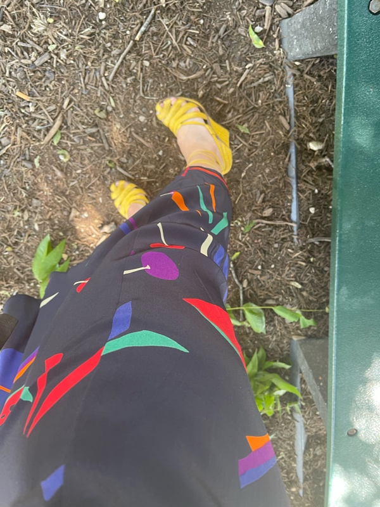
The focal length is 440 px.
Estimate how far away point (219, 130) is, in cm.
109.9
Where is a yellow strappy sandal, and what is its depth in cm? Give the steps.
Pixel: (183, 117)
Edges: (163, 100), (232, 158)
Span in pixels = sqrt((232 - 163)^2 + (158 - 100)^2) = 90 px
Real span: about 21.8 cm
Distance = focal length * real span / span in pixels = 440 * 21.8 / 90 = 106.6 cm
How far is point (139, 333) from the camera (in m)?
0.612
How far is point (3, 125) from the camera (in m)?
1.096
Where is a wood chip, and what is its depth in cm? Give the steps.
Pixel: (54, 128)
Edges: (44, 144), (63, 114)
Span in pixels = sqrt((63 - 44)^2 + (144 - 114)^2) = 36 px
Real span: about 8.7 cm
Distance = focal length * real span / span in pixels = 440 * 8.7 / 36 = 106.3 cm
